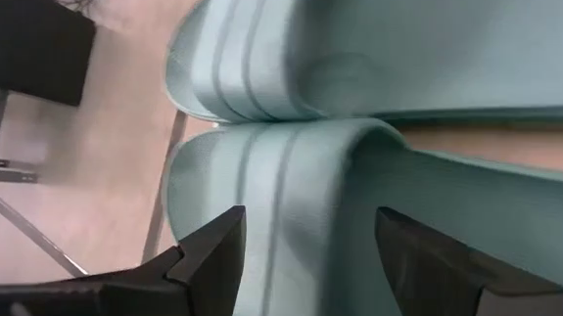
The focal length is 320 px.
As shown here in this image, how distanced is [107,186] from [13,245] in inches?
49.16

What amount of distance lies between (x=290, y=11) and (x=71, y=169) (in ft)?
8.195

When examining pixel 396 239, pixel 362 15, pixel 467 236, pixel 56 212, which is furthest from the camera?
pixel 56 212

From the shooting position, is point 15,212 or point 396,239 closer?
point 396,239

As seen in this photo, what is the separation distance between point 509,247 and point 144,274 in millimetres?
111

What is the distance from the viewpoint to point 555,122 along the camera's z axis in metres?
0.110

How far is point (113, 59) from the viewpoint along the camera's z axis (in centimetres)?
205.4

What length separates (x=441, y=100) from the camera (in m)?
0.121

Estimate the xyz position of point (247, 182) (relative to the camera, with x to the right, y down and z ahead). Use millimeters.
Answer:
(-14, 10, 127)

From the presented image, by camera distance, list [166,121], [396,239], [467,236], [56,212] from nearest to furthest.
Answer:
[396,239] → [467,236] → [166,121] → [56,212]

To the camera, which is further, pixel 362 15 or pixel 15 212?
pixel 15 212

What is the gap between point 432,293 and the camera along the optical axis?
0.072 metres

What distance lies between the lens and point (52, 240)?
2176 millimetres

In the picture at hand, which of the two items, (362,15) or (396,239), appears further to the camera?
(362,15)

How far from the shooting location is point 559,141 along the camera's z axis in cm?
11.9

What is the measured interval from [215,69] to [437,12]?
3.73 inches

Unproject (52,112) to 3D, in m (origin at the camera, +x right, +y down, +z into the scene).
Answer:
(-1.722, -0.338, 2.373)

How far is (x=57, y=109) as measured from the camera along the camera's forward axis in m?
2.347

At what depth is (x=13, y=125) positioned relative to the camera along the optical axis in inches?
104.73

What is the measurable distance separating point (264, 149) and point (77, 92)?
96.86 inches

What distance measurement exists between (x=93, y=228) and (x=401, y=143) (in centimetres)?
223.2

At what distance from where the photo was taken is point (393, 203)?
0.123 metres

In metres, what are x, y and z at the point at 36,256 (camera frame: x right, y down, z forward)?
(-1.745, 0.705, 2.228)
